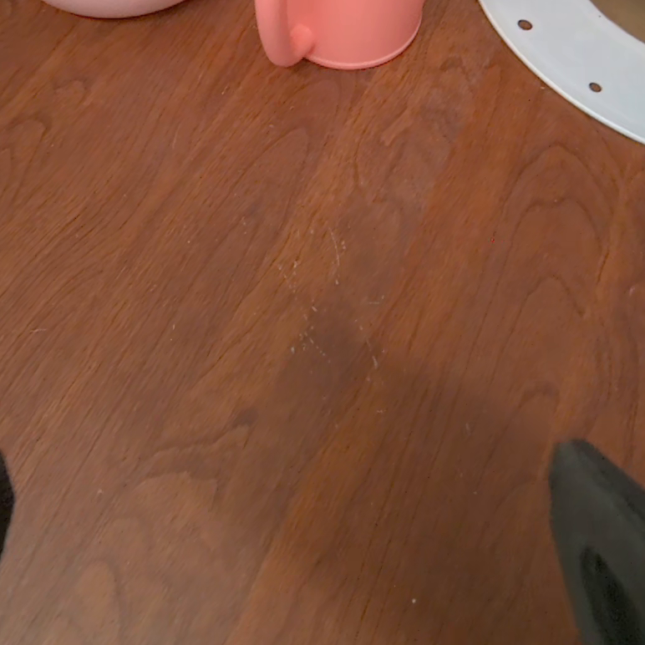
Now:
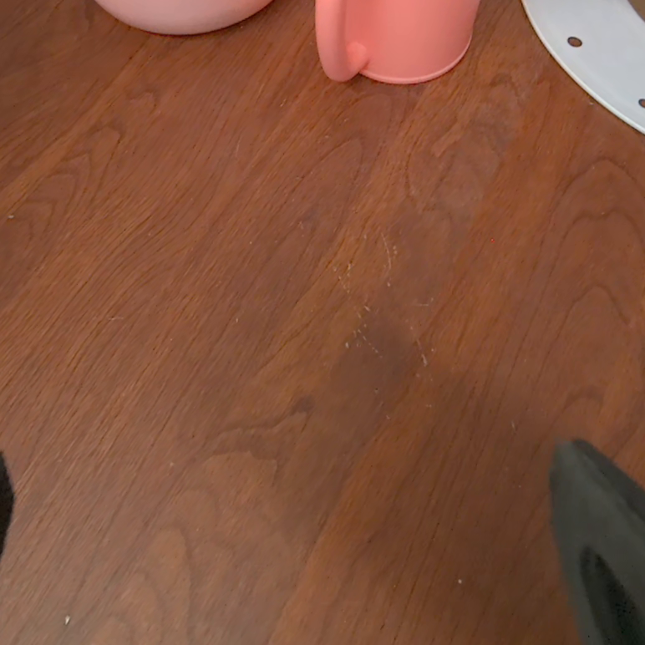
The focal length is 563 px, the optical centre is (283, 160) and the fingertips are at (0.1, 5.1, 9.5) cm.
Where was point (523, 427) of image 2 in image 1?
[478, 428]
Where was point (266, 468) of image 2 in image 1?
[205, 489]
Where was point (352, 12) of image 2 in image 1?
out of view
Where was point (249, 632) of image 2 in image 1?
out of view
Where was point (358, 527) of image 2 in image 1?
[305, 548]
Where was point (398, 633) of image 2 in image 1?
out of view
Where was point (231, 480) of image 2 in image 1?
[166, 505]
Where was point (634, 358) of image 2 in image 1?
[589, 350]
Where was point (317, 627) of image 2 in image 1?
out of view
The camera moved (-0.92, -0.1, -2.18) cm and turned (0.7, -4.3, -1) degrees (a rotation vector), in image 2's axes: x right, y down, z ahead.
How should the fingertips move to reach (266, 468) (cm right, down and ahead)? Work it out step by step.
Match in image 1: (205, 489)
Lens distortion: small
Without the rotation = (205, 489) rotated by (-0.7, 4.3, 1) degrees = (242, 495)
Shift in y = 495 − 468 = 27 px
Pixels from centre = 495 − 160 = 335 px
Depth = (focal length × move down − pixels from centre × move ahead) / shift = (563 × (-0.1) − 335 × (-2.18)) / 27 = (-56.3 − (-730.3)) / 27 = 674 / 27 = 25.0 cm
Right of the camera ≈ -0.7 cm
Down from the camera ≈ 12.8 cm
From the fingertips = (right, down, depth) − fingertips = (-0.7, 12.8, 25.0) − (0.1, 5.1, 9.5) = (-0.8, 7.7, 15.5) cm
Between the fingers? no
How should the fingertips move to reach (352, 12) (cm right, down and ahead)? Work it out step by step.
Match in image 1: out of view, so can't triangulate
Depth ≈ 32.3 cm
Right of the camera ≈ 4.0 cm
Down from the camera ≈ -7.9 cm
From the fingertips = (right, down, depth) − fingertips = (4.0, -7.9, 32.3) − (0.1, 5.1, 9.5) = (3.9, -13.0, 22.8) cm
Between the fingers? no
